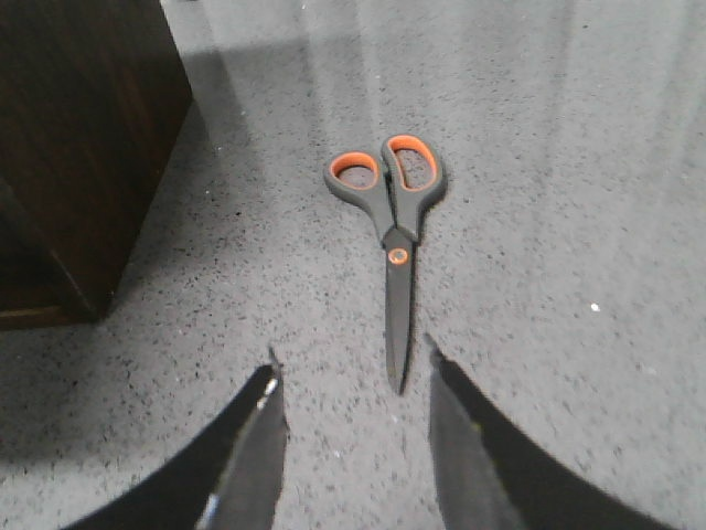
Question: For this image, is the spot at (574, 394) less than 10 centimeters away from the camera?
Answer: no

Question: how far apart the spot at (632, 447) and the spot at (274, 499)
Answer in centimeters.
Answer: 17.8 centimeters

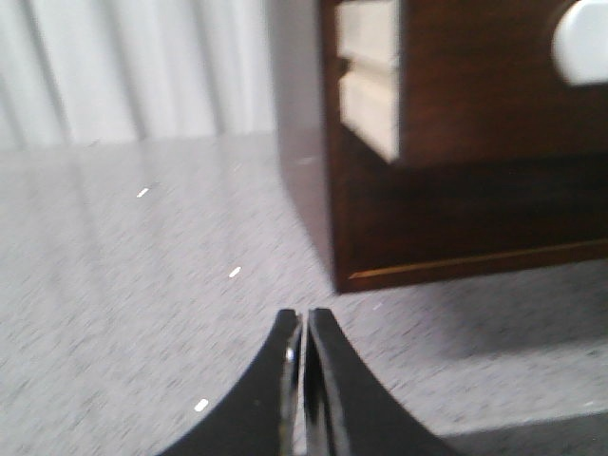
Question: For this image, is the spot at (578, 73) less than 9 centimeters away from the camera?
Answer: no

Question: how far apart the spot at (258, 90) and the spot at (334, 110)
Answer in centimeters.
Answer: 56.6 centimeters

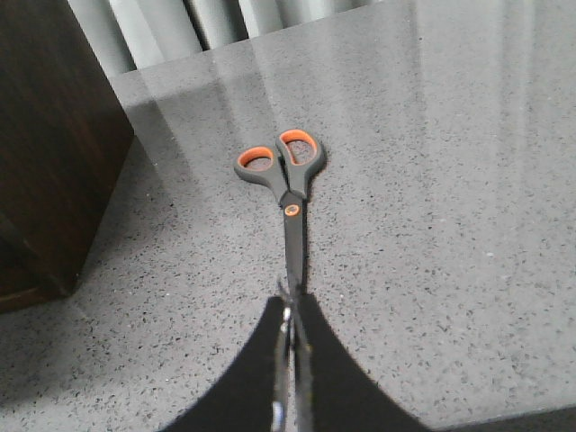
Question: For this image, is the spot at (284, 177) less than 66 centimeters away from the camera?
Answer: yes

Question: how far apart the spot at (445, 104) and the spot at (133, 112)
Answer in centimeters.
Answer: 38.5 centimeters

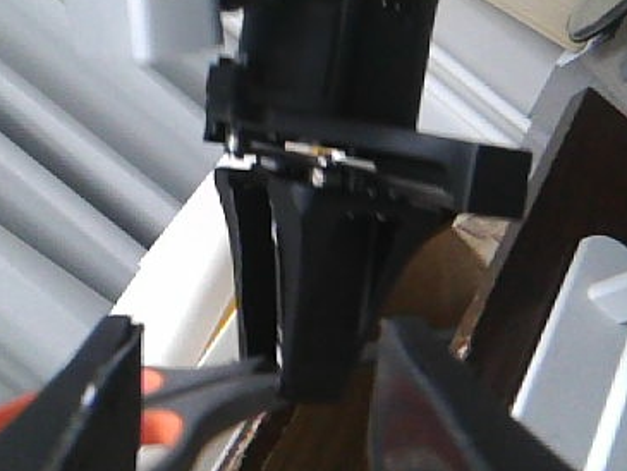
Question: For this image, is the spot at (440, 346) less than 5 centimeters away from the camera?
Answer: no

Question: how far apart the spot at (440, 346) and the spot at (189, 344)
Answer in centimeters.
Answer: 24.8 centimeters

